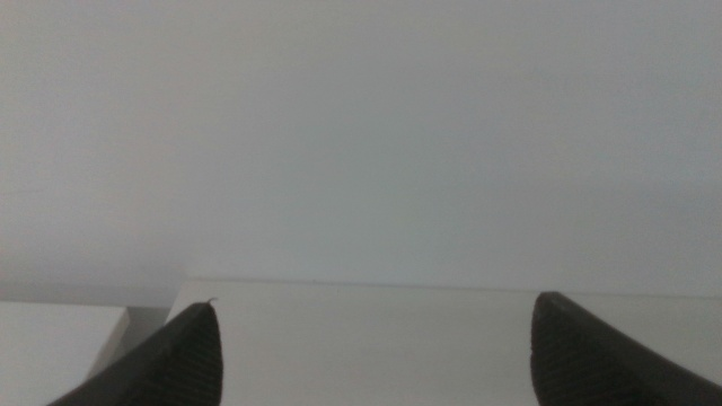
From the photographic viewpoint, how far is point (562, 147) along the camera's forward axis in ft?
2.04

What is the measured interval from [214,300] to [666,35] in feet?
2.03

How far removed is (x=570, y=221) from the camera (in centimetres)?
67.0

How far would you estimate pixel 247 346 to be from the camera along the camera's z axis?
602 mm

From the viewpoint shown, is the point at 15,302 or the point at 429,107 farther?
the point at 15,302

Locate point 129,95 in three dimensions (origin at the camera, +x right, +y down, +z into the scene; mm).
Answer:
(-261, -122, 580)

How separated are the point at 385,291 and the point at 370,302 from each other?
3.2 centimetres

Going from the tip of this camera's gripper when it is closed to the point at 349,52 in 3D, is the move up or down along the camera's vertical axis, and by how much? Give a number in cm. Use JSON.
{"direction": "up", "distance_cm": 19.6}

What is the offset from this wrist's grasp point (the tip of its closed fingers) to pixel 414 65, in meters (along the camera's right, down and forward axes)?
(0.056, -0.184, 0.451)

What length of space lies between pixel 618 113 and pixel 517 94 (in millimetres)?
125

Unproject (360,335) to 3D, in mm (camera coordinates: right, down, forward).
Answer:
(0, 163, 630)

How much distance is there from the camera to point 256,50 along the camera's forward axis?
557 mm

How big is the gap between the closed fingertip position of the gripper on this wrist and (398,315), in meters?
0.56

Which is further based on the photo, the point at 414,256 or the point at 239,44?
the point at 414,256

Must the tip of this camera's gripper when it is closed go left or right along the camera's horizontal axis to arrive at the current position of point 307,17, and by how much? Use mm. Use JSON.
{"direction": "left", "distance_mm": 60}

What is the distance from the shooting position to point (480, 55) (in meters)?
0.57

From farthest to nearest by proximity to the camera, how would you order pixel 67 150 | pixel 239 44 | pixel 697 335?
pixel 697 335 → pixel 67 150 → pixel 239 44

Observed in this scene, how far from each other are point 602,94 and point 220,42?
0.43 metres

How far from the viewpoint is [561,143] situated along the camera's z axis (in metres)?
0.62

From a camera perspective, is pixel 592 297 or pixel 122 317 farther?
pixel 592 297

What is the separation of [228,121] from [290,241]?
0.18 m

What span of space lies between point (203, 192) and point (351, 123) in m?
0.21

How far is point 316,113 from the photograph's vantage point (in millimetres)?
591

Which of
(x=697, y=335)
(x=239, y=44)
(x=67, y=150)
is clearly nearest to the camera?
(x=239, y=44)

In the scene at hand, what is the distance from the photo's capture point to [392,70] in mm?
571

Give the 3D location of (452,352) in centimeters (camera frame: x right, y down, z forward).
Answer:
(11.0, 17.9, 61.3)

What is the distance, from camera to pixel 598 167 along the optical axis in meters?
0.63
